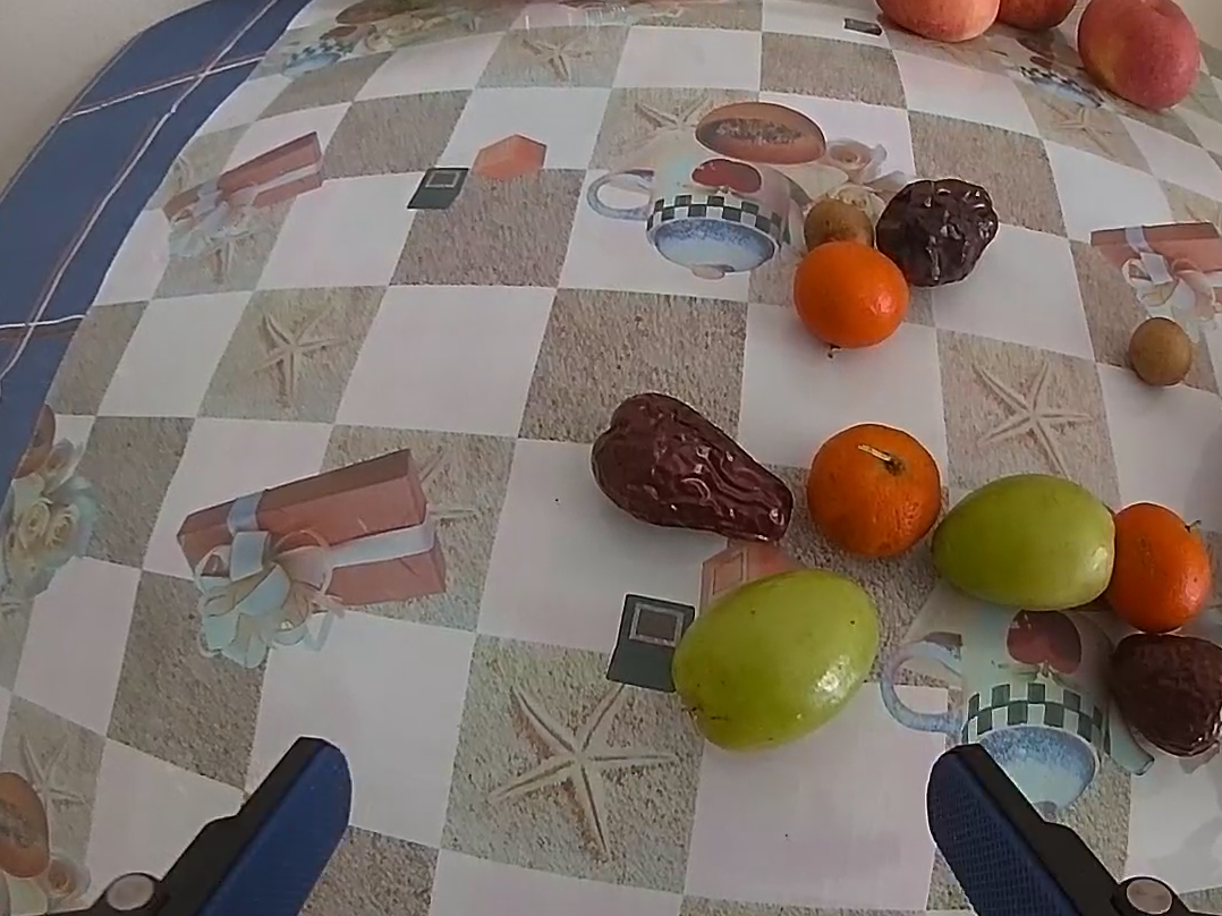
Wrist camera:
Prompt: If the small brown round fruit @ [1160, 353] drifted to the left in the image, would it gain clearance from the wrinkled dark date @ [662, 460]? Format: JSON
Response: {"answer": "no"}

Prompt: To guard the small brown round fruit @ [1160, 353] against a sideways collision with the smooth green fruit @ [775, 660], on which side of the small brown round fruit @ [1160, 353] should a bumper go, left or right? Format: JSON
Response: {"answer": "left"}

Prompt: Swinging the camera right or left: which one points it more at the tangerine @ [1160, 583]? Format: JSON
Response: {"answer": "right"}

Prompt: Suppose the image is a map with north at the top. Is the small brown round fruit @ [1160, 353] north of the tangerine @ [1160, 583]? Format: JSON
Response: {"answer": "yes"}

